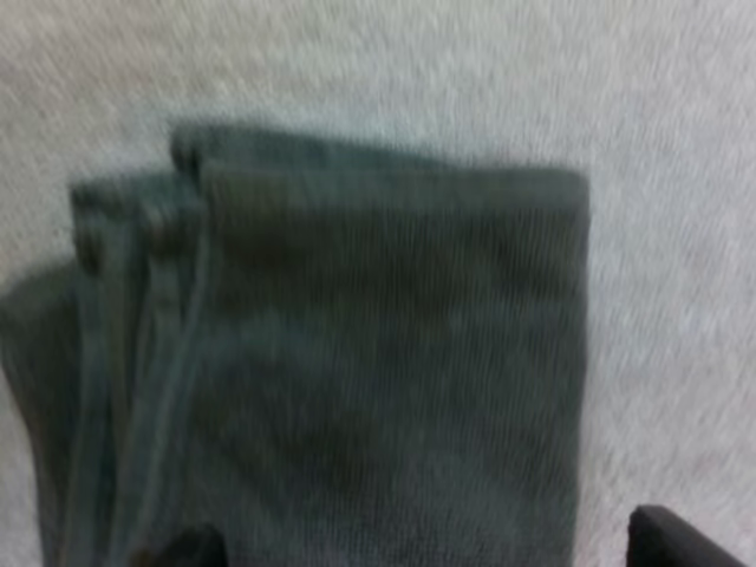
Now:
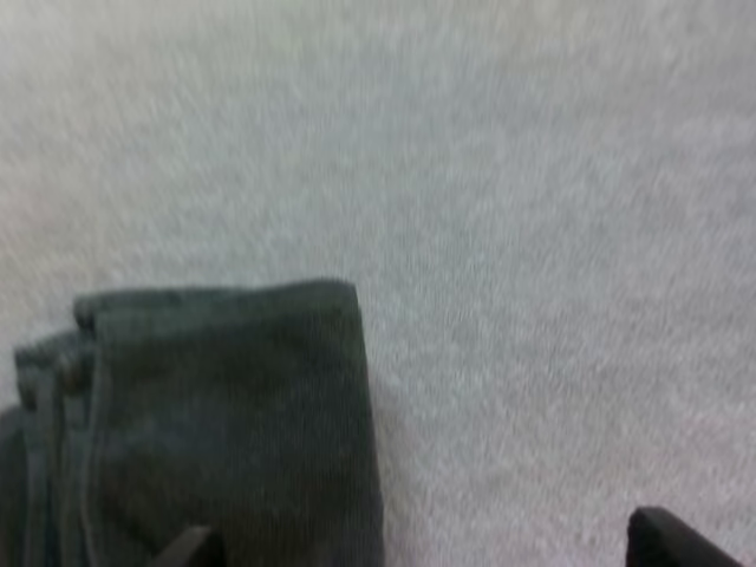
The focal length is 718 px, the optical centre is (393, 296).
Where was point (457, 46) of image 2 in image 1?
out of view
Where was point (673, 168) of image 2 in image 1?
out of view
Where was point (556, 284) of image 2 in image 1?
out of view
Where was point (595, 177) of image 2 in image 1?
out of view
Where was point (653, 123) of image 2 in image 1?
out of view
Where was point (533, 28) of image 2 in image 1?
out of view
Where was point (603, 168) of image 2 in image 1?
out of view
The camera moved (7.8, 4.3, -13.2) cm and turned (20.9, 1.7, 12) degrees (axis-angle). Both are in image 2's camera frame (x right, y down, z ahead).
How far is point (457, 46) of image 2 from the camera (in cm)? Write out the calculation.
In image 1: out of view, so can't triangulate
Depth ≈ 38.6 cm
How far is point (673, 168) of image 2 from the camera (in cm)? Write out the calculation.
In image 1: out of view, so can't triangulate
Depth ≈ 37.9 cm
